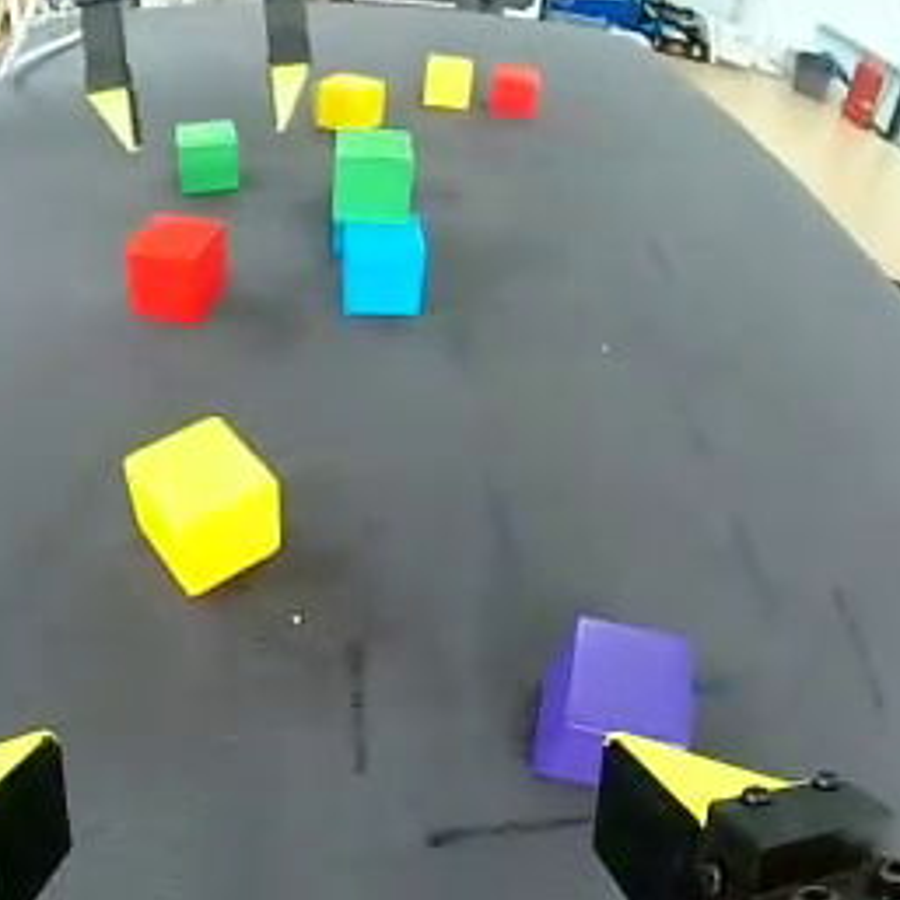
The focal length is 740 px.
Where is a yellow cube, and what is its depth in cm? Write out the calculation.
Location: (208, 495)
Edge pixels: (172, 436), (244, 568)
Span in pixels = √((244 − 172)² + (568 − 436)²) = 150 px
Physical span ≈ 4.0 cm
Distance from the camera = focal length × physical span / span in pixels = 740 × 4.0 / 150 = 19.7 cm
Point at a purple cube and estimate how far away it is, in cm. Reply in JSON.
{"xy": [621, 677], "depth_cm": 15.1}
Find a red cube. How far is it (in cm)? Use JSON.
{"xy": [176, 257], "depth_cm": 25.8}
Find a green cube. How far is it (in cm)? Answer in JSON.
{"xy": [372, 159], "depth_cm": 26.5}
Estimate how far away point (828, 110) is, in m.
3.010
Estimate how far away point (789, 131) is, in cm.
263.4
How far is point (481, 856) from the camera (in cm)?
15.3
